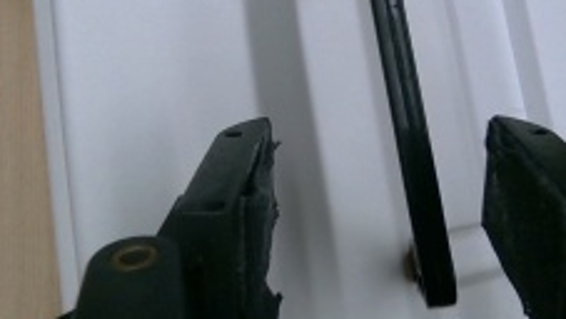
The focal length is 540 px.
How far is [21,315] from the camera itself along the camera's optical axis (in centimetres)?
25.5

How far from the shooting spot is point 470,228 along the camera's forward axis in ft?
0.567

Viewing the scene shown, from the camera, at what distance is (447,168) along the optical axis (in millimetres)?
177

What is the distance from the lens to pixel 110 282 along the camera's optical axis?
0.065m

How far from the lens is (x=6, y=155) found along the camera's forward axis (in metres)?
0.262

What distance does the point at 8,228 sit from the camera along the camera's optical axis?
0.258m

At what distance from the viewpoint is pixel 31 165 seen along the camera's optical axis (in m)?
0.265

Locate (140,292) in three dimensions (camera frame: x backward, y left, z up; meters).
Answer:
(-0.063, 0.015, -0.015)

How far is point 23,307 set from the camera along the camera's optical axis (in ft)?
0.837

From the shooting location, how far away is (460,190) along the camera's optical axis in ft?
0.577
